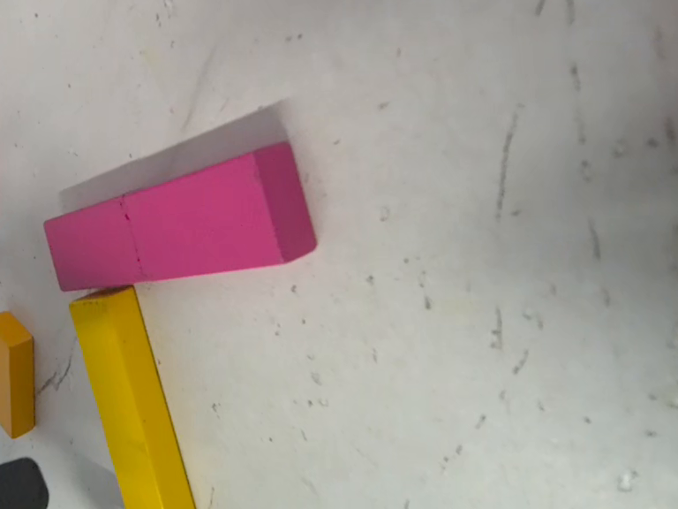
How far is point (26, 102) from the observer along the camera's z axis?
0.24m

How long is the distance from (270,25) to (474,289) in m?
0.08

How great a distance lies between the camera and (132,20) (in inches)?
7.39

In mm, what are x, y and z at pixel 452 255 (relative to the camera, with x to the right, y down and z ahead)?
(23, 0, 151)

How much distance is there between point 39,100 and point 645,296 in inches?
8.46

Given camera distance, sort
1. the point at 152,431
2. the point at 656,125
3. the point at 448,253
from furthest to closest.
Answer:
the point at 152,431 → the point at 448,253 → the point at 656,125

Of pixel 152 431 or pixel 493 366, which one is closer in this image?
pixel 493 366

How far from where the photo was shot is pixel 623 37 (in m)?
0.12

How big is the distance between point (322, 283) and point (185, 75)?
0.240 ft

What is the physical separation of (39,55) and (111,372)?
5.01 inches

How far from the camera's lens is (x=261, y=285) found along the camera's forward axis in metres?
0.19

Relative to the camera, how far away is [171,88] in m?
0.18

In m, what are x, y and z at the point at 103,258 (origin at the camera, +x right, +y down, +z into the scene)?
(-0.085, 0.002, 0.207)

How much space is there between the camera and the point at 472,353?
0.509ft

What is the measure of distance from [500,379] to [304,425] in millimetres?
63

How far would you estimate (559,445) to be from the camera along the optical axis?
0.15 metres

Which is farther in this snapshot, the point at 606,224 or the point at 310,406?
the point at 310,406

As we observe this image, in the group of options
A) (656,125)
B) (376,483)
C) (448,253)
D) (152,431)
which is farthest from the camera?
(152,431)

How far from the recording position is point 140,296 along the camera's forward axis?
22.3 centimetres

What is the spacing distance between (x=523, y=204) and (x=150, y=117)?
0.385ft

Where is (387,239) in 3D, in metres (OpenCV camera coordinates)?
(0.010, -0.004, 0.159)

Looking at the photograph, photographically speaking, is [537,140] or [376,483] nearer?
[537,140]

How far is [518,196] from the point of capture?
0.14m
